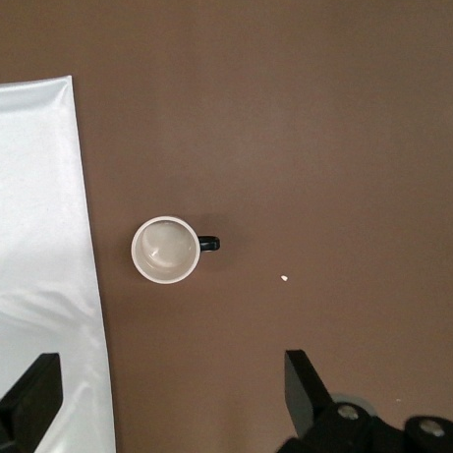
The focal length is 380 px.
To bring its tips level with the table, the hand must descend 0.450 metres.
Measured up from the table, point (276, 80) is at 0.000 metres.
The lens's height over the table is 0.609 metres.
